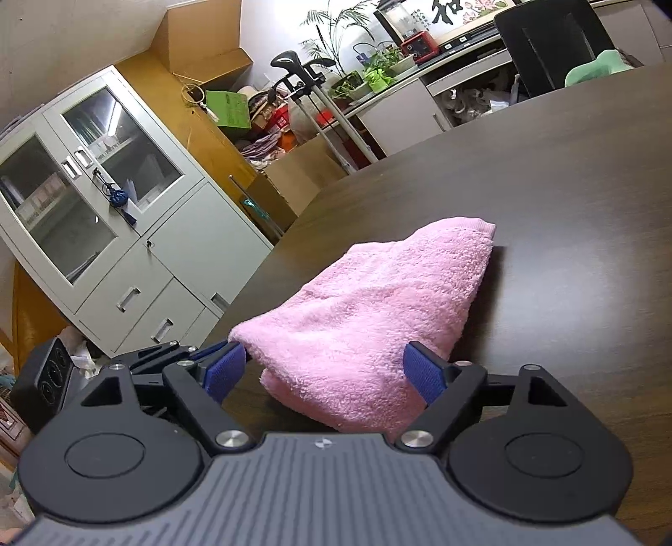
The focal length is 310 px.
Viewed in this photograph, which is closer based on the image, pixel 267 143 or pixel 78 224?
pixel 78 224

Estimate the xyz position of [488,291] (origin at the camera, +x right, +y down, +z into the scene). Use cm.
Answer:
(10.9, 1.1, 19.2)

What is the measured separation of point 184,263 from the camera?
1116 mm

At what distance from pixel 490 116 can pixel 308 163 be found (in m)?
1.36

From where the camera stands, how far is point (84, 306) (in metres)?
0.84

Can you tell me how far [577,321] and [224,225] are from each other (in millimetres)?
1281

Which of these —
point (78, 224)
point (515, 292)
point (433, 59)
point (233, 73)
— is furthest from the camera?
point (233, 73)

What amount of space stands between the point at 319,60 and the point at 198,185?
830mm

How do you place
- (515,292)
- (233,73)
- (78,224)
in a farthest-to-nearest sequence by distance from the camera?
(233,73) > (78,224) > (515,292)

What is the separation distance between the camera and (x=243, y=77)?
210.8 cm

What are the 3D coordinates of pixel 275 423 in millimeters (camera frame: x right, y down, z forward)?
(-41, 121, 231)

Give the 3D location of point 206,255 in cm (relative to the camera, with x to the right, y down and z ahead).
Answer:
(-47.8, -7.7, 118.0)

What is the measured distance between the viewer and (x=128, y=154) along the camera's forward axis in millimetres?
1042

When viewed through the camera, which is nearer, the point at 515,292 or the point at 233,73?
the point at 515,292

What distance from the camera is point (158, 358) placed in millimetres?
231

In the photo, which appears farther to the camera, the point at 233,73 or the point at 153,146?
the point at 233,73

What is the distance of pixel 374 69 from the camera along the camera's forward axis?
1.32 metres

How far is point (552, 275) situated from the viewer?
6.29 inches

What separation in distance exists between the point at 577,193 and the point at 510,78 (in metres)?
1.45

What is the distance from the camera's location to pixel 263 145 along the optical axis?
195.7 cm

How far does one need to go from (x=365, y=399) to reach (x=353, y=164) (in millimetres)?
1714

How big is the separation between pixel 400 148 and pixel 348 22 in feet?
2.95

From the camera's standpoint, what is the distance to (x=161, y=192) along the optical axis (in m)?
1.12
